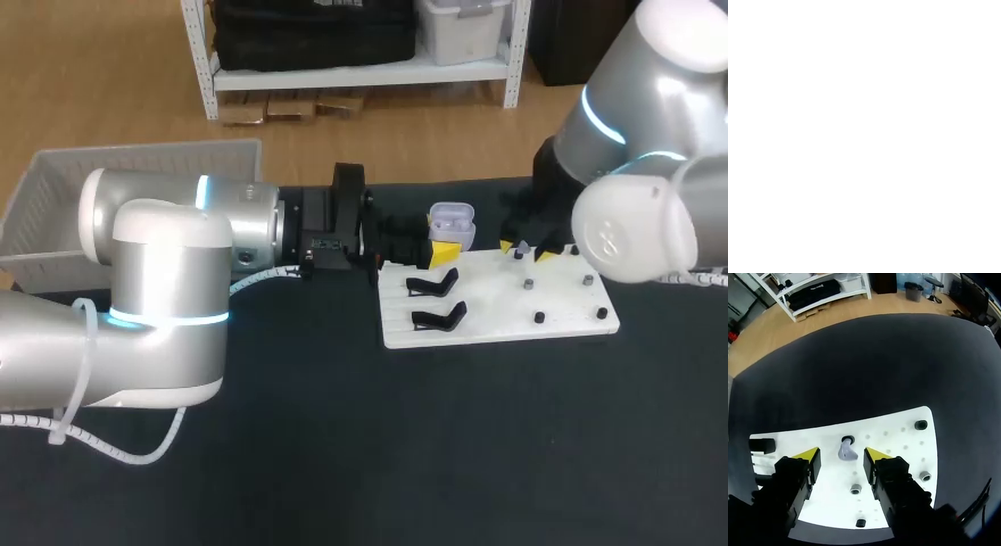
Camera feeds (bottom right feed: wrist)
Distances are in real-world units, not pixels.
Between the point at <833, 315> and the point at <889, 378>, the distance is 1.56 metres.
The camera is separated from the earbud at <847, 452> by 0.10 metres.
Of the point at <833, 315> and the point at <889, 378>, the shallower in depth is the point at <889, 378>.
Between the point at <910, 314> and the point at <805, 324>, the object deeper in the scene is the point at <805, 324>.
